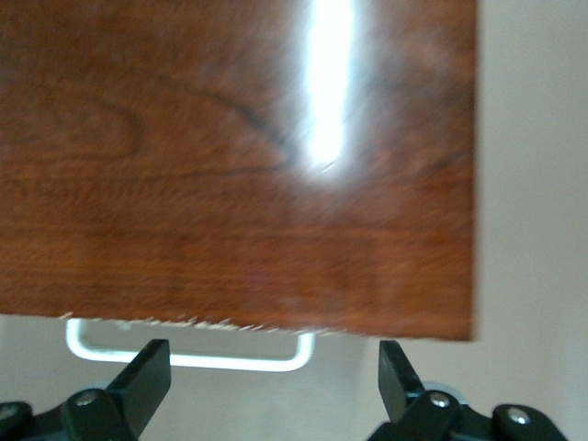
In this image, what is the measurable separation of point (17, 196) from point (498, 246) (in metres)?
0.47

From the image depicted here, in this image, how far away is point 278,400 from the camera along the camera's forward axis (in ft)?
1.28

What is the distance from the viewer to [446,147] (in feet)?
0.71

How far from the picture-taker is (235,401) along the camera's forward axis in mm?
385

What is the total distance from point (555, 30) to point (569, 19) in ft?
0.09

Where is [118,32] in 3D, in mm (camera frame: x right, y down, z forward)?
(-106, -113, 208)

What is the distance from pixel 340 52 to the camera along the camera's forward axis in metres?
0.22

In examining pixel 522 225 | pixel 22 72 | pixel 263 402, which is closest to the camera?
pixel 22 72

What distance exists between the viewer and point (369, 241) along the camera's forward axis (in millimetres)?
206

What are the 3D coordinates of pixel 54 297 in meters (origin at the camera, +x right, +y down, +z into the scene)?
(-0.130, 0.039, 0.189)

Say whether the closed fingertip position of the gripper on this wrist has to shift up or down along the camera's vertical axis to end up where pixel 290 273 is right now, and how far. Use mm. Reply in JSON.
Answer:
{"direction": "up", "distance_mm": 35}

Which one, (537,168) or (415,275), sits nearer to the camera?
(415,275)

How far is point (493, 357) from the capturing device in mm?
414

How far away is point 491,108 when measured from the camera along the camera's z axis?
0.46 m

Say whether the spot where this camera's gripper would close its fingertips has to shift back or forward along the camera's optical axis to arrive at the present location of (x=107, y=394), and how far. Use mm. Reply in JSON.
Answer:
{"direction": "back", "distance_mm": 56}

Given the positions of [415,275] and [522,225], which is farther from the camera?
[522,225]

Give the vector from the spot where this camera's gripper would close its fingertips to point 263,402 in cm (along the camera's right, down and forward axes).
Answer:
(-2.7, 13.3, 22.4)

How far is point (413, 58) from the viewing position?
0.22m

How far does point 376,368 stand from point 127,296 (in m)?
0.30

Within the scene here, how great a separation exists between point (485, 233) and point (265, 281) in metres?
0.34

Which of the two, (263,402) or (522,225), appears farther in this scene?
(522,225)

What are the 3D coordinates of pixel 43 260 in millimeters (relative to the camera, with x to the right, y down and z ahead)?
(-137, 19, 191)

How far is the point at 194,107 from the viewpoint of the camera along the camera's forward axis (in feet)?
0.68

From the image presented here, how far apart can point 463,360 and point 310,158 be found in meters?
0.34

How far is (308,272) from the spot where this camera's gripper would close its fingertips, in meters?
0.05

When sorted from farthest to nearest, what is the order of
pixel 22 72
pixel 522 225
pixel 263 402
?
pixel 522 225, pixel 263 402, pixel 22 72

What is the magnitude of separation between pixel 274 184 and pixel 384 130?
0.07 meters
